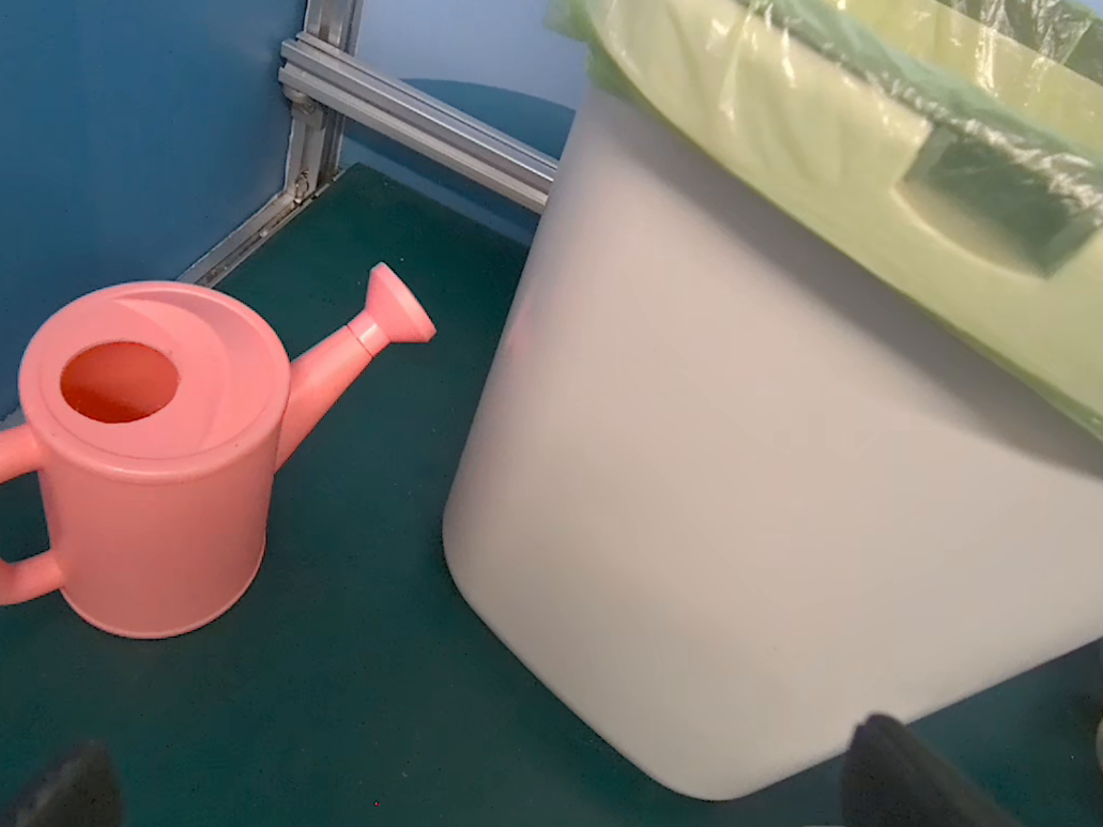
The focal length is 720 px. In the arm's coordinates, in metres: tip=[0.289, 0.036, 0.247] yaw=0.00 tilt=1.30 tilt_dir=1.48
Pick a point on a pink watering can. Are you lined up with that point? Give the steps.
Pink watering can: at (158, 491)
Going straight down, the gripper lands: below the image
Gap right in the image ~ -0.068 m
Gap up in the image ~ 0.120 m
Image right, in the arm's axes = (cos(yaw), sin(yaw)) = (cos(0.00), sin(0.00)) = (1.000, 0.000)
Image up, in the arm's axes = (-sin(yaw), cos(yaw)) = (0.000, 1.000)
Move = gap right * image right + gap up * image up = -0.068 * (1.000, 0.000) + 0.120 * (0.000, 1.000) = (-0.068, 0.120) m
Goal = tip + move = (0.289, 0.036) + (-0.068, 0.120) = (0.221, 0.156) m
Distance to move = sqrt((-0.068)**2 + 0.120**2) = 0.138 m
Lined up (within 0.02 m)? 0.138 >= 0.02, so no
